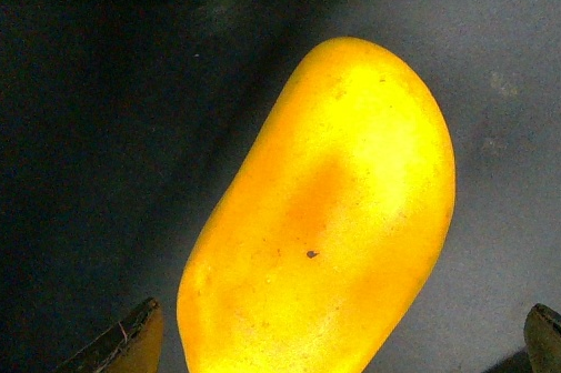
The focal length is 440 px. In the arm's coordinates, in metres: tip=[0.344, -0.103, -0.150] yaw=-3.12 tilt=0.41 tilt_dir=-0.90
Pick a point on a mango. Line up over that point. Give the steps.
Mango: at (318, 223)
Going straight down, the gripper lands at: (347, 304)
Gap right in the picture ≈ -0.008 m
Gap up in the picture ≈ 0.020 m
Picture right, in the arm's axes = (cos(yaw), sin(yaw)) = (cos(-3.12), sin(-3.12)) = (-1.000, -0.022)
Picture up, in the arm's axes = (-sin(yaw), cos(yaw)) = (0.022, -1.000)
Move = gap right × picture right + gap up × picture up = -0.008 × (-1.000, -0.022) + 0.020 × (0.022, -1.000) = (0.008, -0.020) m
New position = tip + move = (0.344, -0.103) + (0.008, -0.020) = (0.352, -0.123) m
Length of the move = √(0.008² + (-0.020)²) = 0.022 m
Lined up before moving (within 0.02 m)? 0.022 ≥ 0.02, so no
